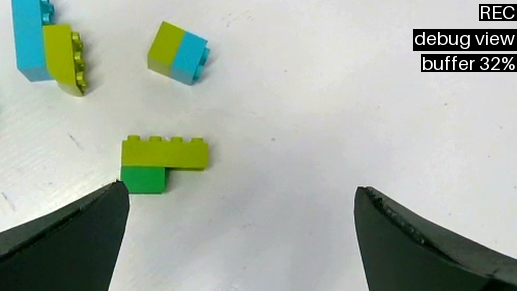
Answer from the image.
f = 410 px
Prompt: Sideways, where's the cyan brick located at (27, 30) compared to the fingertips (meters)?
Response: 0.162 metres to the left

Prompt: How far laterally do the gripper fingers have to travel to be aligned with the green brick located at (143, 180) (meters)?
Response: 0.078 metres to the left

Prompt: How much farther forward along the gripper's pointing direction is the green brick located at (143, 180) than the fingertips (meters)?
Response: 0.085 metres

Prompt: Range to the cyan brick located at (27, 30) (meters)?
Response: 0.291 metres

